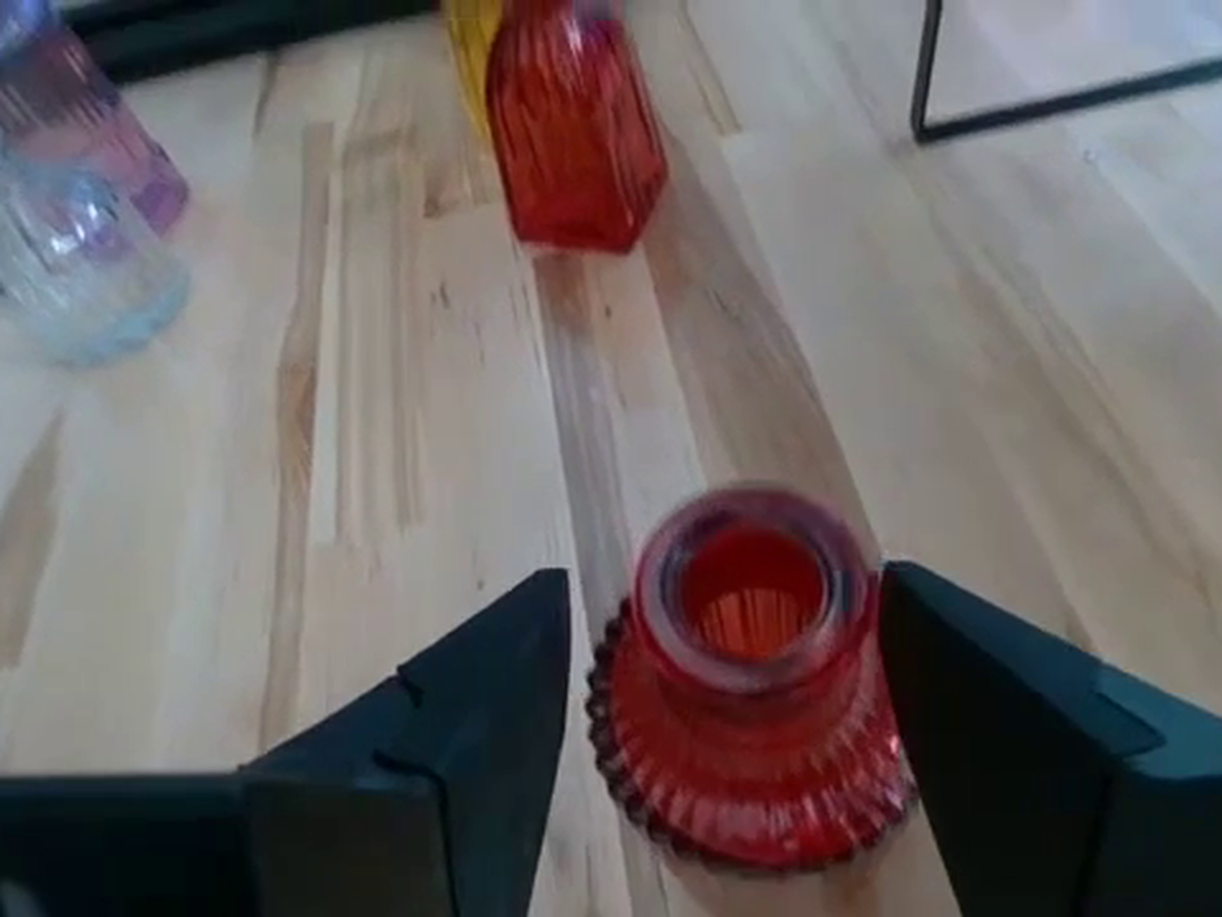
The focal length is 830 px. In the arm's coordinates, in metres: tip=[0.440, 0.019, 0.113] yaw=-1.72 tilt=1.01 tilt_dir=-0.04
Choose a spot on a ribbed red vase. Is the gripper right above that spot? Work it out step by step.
Ribbed red vase: pixel (754, 686)
Where the gripper would land: (730, 598)
Gap right in the image: about 0.003 m
Gap up in the image: about -0.013 m
Image right, in the arm's axes = (cos(yaw), sin(yaw)) = (cos(-1.72), sin(-1.72)) = (-0.149, -0.989)
Image up, in the arm's axes = (-sin(yaw), cos(yaw)) = (0.989, -0.149)
Move = gap right * image right + gap up * image up = 0.003 * (-0.149, -0.989) + (-0.013) * (0.989, -0.149) = (-0.013, -0.001) m
Goal = tip + move = (0.440, 0.019) + (-0.013, -0.001) = (0.427, 0.018) m
Distance to move = sqrt((-0.013)^2 + (-0.001)^2) = 0.013 m
Lined up (within 0.02 m)? 0.013 < 0.02, so yes
